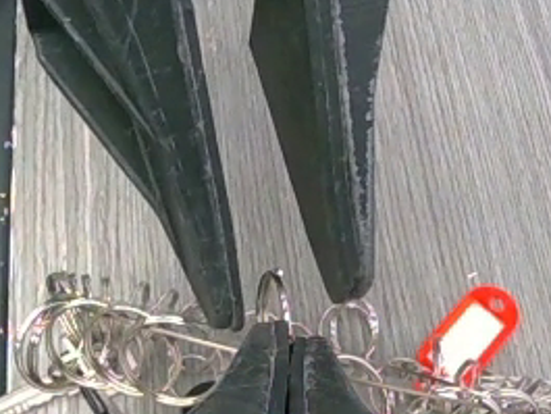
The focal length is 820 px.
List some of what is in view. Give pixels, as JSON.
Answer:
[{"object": "split ring", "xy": [275, 292]}]

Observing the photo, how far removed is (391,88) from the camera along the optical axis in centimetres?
34.6

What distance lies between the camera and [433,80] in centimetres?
34.9

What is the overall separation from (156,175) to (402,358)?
0.158m

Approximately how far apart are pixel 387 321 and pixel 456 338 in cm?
2.7

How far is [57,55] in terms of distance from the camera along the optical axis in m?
0.179

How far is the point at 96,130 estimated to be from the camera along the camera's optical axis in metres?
0.179

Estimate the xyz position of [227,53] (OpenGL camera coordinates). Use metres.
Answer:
(-0.020, 0.065, -0.351)

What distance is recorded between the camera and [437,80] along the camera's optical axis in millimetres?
349

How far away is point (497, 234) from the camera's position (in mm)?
317

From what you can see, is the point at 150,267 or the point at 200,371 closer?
the point at 200,371

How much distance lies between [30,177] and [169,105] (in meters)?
0.198

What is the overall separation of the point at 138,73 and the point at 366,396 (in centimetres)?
18.2

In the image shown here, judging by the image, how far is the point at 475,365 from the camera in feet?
0.942

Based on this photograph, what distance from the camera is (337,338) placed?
295 mm

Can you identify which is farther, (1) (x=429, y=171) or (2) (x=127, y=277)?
(1) (x=429, y=171)

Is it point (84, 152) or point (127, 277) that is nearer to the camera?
point (127, 277)

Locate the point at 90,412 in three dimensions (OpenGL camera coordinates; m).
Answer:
(-0.064, -0.071, -0.280)
